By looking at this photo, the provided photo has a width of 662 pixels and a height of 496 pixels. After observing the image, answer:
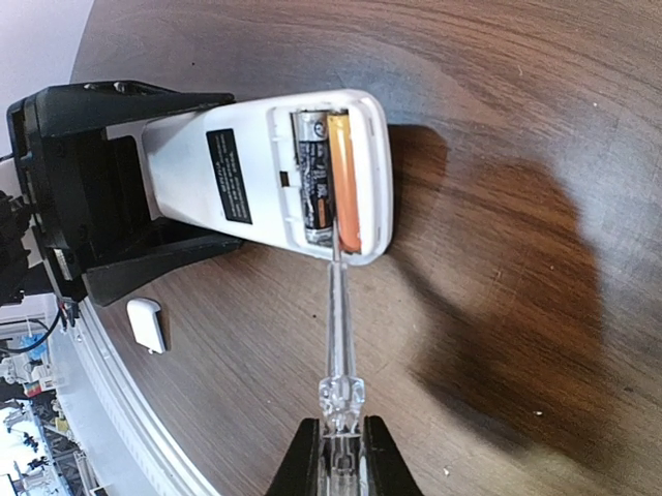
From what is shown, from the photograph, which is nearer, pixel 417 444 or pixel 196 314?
pixel 417 444

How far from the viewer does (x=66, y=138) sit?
11.6 centimetres

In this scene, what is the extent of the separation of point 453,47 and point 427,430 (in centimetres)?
13.2

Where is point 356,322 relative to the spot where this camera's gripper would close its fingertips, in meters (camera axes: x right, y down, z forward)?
(0.006, -0.026, 0.034)

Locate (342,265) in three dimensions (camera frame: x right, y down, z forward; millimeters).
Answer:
(2, 6, 108)

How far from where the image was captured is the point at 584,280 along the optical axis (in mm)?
81

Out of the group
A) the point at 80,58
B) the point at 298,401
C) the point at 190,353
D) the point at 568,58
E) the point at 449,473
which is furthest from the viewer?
the point at 80,58

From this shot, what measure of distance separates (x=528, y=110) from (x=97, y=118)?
14.8 centimetres

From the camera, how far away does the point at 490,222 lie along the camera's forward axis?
9.7 centimetres

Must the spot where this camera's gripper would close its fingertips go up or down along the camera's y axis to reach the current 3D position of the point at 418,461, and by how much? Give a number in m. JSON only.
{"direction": "down", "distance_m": 0.027}

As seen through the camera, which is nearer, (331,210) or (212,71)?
(331,210)

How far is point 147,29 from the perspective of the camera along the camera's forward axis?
22.7 centimetres

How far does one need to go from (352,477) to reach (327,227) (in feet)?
0.24

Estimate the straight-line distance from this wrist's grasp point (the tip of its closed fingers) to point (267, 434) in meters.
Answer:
0.09

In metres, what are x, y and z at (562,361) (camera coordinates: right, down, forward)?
(0.067, 0.034, 0.085)

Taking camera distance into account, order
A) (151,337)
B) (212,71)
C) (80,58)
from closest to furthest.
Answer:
(212,71), (151,337), (80,58)

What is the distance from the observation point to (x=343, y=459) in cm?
6.9

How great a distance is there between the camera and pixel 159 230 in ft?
0.55

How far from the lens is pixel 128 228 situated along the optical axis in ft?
0.55

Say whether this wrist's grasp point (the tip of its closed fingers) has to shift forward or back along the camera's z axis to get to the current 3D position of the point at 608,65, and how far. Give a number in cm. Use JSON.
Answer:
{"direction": "back", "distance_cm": 2.2}

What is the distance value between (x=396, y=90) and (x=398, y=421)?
0.388 feet

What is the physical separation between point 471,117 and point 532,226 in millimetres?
38

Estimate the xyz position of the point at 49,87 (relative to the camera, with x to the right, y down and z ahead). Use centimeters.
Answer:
(-11.3, -6.3, 9.6)

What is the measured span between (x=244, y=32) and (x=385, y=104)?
9.8 centimetres

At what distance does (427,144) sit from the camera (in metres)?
0.11

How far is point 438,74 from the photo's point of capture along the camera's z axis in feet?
0.34

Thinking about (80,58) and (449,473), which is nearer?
(449,473)
